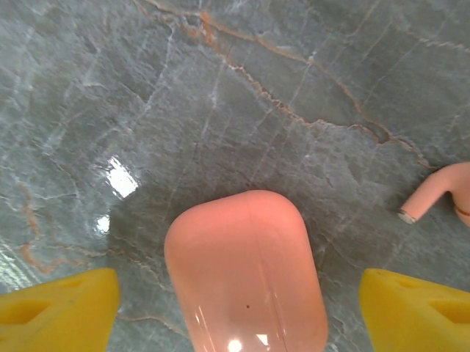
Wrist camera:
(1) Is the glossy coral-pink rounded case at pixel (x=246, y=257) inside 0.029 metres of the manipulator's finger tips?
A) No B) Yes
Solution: B
